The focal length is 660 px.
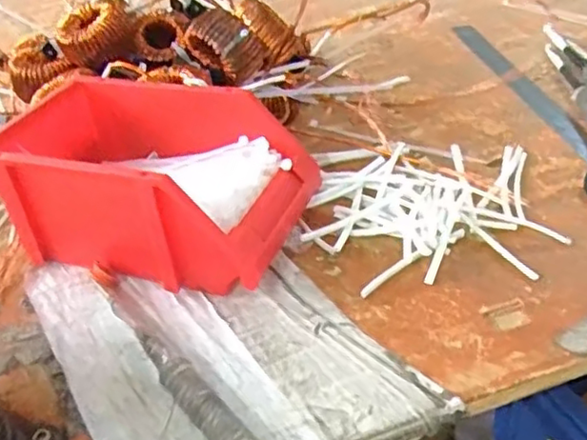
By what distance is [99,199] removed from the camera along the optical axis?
0.511m

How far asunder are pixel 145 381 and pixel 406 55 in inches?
22.77

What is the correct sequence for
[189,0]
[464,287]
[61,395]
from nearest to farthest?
[61,395] < [464,287] < [189,0]

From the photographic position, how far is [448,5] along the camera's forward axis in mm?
1011

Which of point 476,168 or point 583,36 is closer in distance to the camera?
point 476,168

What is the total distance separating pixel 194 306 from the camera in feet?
1.706

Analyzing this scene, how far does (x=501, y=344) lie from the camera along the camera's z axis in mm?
464

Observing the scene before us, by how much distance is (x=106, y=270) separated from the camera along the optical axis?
54.9cm

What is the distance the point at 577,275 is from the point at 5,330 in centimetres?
44.6

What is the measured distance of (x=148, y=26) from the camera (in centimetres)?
75.4

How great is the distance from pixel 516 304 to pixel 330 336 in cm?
14.1

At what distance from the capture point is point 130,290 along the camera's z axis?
539 mm

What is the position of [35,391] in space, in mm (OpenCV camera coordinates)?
(-182, 121, 466)

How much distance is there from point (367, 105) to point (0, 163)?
34.9 centimetres

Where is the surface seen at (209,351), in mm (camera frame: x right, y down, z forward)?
(-62, 96, 483)

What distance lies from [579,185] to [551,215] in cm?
6.2

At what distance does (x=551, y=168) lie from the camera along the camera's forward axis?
63.3 centimetres

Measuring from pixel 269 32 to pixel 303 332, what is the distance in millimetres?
359

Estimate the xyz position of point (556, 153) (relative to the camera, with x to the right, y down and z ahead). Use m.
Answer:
(0.258, -0.065, 0.651)

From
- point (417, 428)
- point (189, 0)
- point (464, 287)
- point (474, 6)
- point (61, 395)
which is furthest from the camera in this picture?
point (474, 6)

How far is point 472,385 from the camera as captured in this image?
0.439m

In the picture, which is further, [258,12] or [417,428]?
[258,12]

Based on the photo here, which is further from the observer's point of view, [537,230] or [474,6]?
[474,6]
